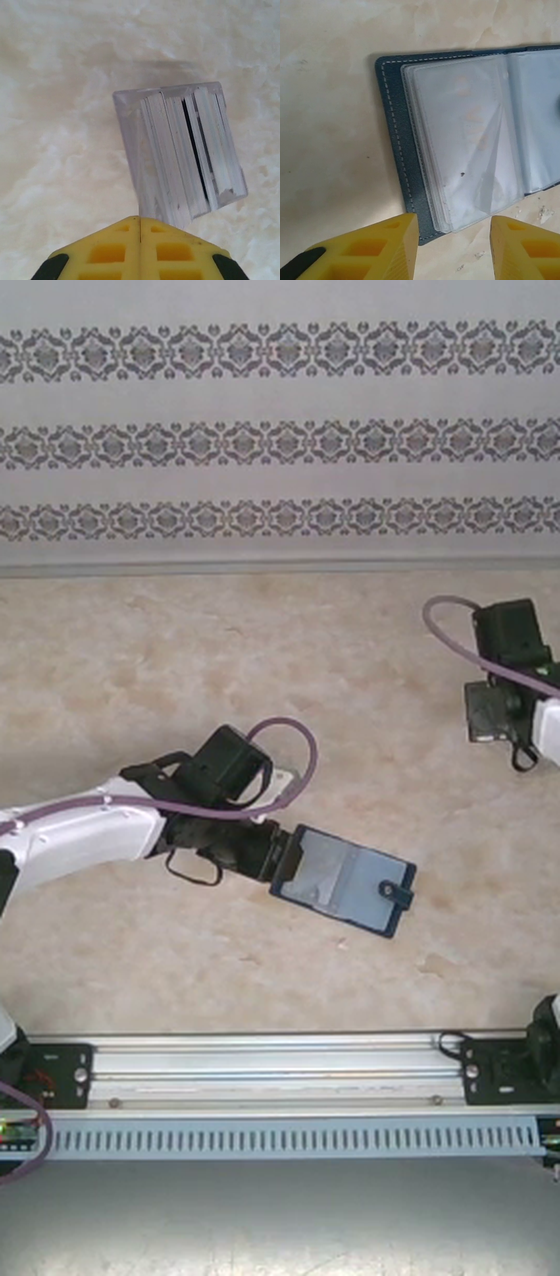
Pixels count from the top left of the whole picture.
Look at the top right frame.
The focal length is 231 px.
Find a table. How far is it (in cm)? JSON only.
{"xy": [323, 116], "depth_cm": 11.0}
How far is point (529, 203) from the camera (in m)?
0.176
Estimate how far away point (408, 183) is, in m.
0.127
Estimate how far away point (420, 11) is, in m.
0.126
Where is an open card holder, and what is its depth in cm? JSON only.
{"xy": [395, 146], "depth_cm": 12.3}
